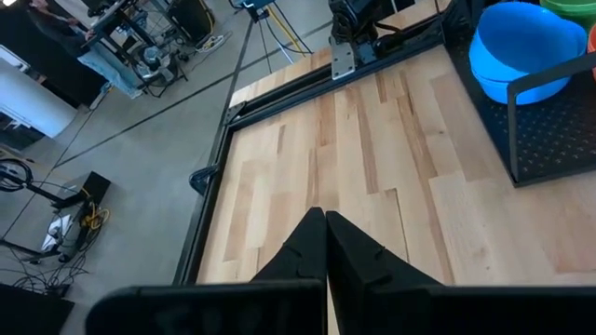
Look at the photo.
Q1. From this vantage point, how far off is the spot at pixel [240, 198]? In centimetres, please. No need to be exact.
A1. 59

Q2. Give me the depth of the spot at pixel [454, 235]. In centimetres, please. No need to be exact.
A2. 35

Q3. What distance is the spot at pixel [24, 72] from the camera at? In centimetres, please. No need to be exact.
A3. 448

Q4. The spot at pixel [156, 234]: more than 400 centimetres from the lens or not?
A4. No

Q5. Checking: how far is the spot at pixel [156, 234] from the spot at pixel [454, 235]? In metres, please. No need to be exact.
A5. 2.34

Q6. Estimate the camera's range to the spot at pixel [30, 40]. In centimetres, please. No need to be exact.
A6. 408

